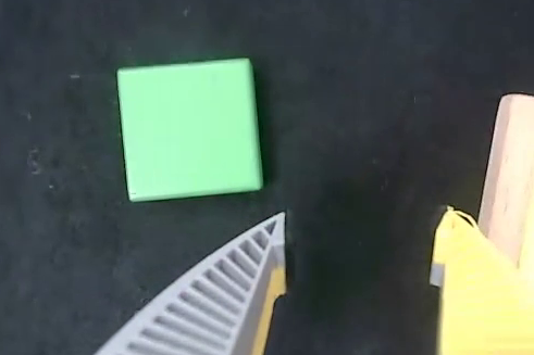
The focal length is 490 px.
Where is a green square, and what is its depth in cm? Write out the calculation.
Location: (189, 128)
Edge pixels: (122, 136), (257, 123)
Apparent span = √((257 − 122)² + (136 − 123)²) = 136 px
Real span ≈ 3.5 cm
Distance from the camera = focal length × real span / apparent span = 490 × 3.5 / 136 = 12.6 cm
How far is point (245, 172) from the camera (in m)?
0.13
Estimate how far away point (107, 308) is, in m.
0.14
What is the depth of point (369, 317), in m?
0.14
